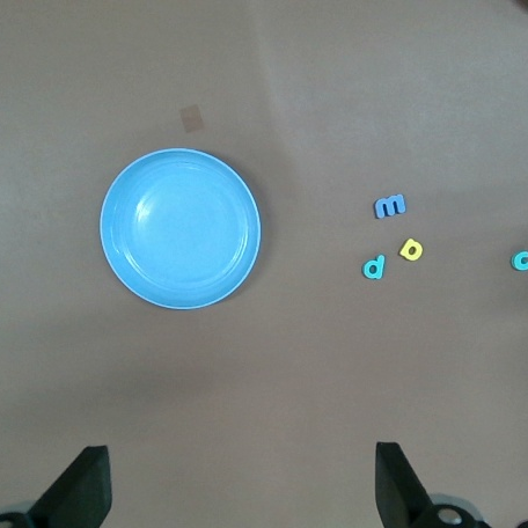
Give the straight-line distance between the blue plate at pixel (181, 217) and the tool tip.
44.0 centimeters
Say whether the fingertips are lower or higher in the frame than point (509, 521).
higher
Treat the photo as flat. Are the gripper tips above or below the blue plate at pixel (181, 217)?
below
